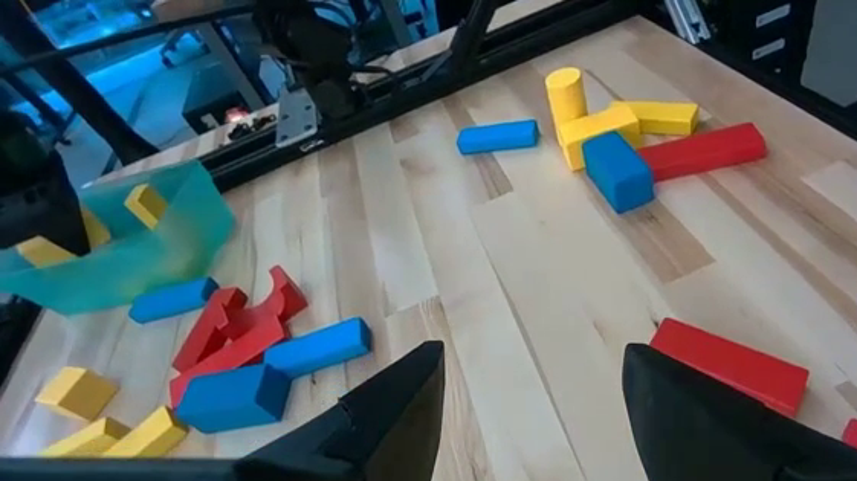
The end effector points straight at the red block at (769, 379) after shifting 12.6 centimetres right and 7.4 centimetres down.
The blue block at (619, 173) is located 27.1 centimetres from the end effector's fingertips.
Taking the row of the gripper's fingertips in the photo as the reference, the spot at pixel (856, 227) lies above it.
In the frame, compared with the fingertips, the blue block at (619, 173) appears higher.
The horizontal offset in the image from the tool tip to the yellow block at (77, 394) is 32.3 centimetres left.
